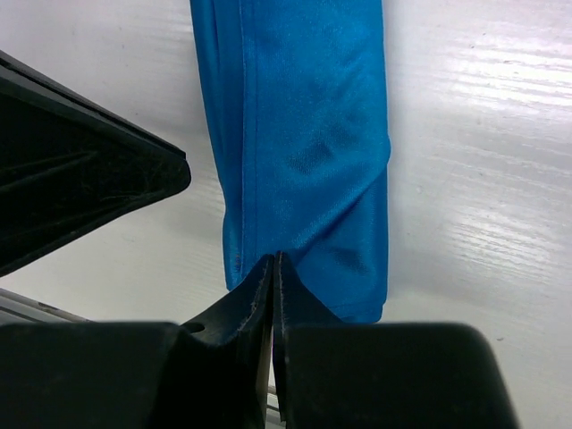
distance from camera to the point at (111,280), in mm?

about 238 millimeters

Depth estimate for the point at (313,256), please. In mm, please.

about 161 millimeters

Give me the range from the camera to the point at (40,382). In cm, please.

about 3.1 centimeters

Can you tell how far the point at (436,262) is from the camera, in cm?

about 17.6 centimeters

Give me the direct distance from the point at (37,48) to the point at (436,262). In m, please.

about 0.251 meters

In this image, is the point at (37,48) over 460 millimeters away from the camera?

no

